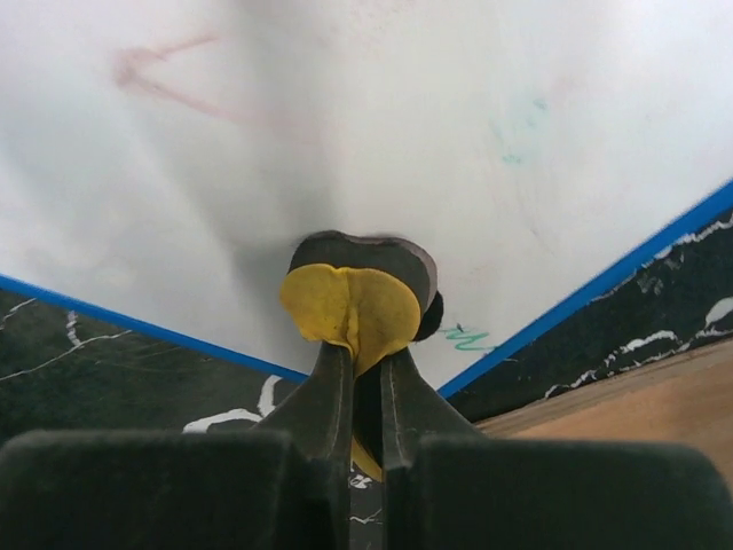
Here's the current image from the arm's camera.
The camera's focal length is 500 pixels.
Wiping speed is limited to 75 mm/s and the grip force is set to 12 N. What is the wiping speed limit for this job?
The wiping speed limit is 75 mm/s.
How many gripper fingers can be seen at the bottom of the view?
There are two gripper fingers.
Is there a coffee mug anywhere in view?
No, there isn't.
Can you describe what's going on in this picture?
A dark gripper is holding a yellow and dark grey soft item against a white board with a blue edge. The board has faint red and green marks on it. Behind it is a dark surface with white veins, and something tan shows at the lower right.
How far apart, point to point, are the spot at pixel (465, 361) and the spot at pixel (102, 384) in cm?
Looks like 12.2 cm.
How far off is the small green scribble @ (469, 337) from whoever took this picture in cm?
Maybe 15.3 cm.
